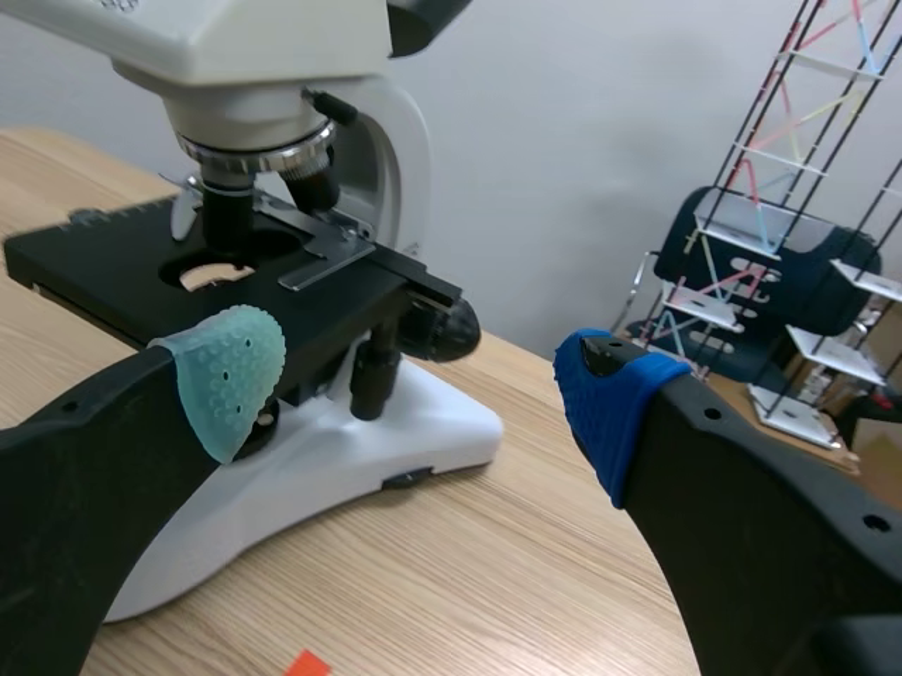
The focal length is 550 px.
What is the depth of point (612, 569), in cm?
40.4
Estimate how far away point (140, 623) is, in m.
0.291
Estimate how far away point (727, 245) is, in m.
1.193
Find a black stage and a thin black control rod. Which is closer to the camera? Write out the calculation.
Black stage: at (127, 261), depth ≈ 24.3 cm
Thin black control rod: at (369, 382), depth ≈ 33.5 cm
Depths: 24.3 < 33.5
Closer: black stage
